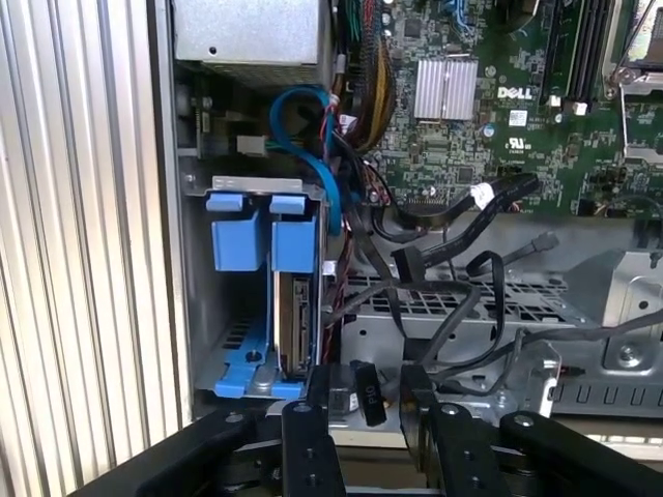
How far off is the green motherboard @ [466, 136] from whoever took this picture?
0.317 m
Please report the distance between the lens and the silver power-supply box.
0.172 m
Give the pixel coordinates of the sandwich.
not in the image
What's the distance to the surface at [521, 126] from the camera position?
0.314 m
